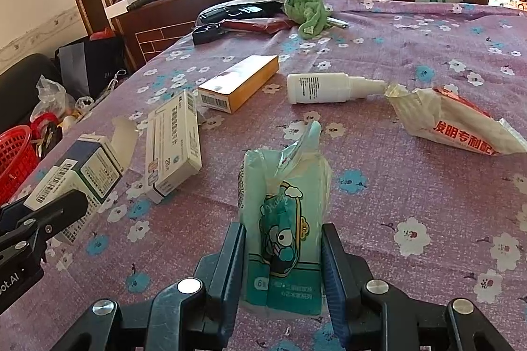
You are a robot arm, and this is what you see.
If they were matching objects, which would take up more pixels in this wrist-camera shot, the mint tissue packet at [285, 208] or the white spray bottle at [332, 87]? The mint tissue packet
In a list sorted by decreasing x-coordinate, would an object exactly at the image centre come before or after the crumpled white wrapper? After
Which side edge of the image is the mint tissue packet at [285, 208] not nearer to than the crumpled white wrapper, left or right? Right
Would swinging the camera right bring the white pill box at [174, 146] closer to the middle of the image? No
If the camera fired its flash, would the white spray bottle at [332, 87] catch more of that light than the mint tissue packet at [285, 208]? No
